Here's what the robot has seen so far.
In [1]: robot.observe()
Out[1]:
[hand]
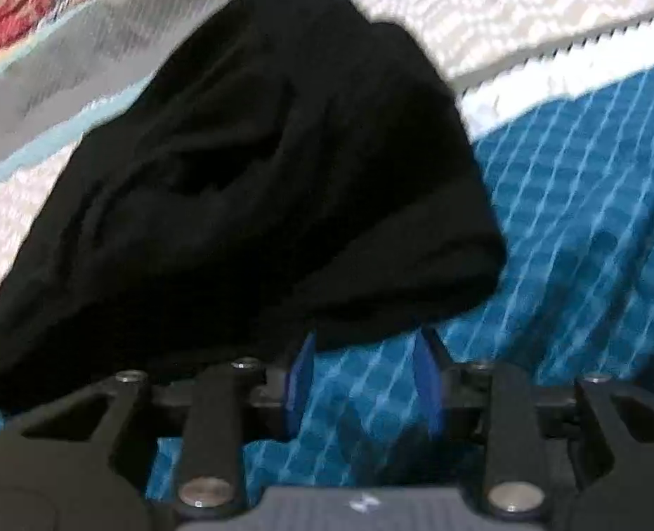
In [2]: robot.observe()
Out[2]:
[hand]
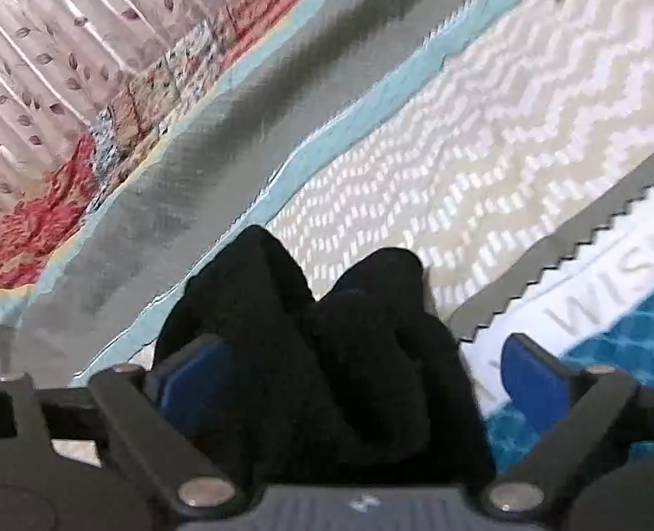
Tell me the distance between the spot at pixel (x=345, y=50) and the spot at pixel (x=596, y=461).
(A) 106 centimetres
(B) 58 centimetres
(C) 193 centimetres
B
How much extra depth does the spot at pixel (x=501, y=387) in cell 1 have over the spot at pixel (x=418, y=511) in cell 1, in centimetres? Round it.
3 centimetres.
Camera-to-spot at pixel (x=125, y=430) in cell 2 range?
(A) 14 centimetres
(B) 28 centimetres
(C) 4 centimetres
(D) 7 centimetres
D
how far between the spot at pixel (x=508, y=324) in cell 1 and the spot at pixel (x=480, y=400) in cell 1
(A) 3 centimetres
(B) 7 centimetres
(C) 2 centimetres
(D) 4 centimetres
B
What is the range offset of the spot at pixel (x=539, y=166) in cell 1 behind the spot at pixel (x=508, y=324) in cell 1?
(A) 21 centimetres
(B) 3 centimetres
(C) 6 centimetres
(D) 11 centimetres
B
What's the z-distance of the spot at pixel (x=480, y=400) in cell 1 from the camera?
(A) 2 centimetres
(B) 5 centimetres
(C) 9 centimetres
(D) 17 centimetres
C
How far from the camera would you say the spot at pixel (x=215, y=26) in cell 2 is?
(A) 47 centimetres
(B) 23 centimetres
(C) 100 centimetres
C
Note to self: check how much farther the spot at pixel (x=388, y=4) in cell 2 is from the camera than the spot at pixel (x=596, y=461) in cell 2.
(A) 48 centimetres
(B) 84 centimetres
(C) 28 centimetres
A
